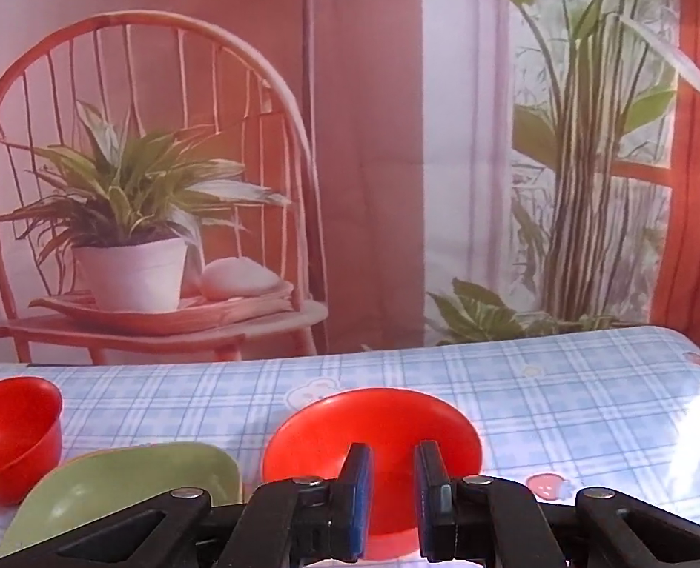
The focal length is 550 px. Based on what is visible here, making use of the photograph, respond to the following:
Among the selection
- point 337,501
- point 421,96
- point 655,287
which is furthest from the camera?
point 655,287

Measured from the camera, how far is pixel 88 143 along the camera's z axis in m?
0.54

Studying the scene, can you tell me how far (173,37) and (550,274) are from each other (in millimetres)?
480

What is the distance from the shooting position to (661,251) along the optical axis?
572mm

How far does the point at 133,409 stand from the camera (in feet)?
1.36

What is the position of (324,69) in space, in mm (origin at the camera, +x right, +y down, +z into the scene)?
(-27, -208, 511)

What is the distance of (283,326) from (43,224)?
1.029 ft

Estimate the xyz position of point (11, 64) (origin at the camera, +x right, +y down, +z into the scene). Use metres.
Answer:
(-0.373, -0.246, 0.491)

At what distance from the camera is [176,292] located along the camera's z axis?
1.996ft

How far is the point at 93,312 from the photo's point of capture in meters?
0.62

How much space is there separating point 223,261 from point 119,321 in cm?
15.4

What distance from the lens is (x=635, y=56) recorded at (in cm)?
48.8

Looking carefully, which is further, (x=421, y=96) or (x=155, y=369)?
(x=421, y=96)

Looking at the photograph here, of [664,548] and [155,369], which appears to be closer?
[664,548]

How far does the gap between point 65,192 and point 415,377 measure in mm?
430

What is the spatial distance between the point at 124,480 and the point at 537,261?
479 mm

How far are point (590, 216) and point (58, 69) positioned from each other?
1.958 ft

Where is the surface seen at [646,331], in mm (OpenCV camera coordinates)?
(275, 41, 462)

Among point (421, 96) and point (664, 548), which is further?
point (421, 96)

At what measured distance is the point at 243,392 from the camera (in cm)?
43.1

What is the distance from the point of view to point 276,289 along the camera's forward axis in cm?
61.9

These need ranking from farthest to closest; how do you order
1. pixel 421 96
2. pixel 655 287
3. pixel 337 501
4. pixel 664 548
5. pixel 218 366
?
1. pixel 655 287
2. pixel 421 96
3. pixel 218 366
4. pixel 337 501
5. pixel 664 548

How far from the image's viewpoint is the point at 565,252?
0.59 meters
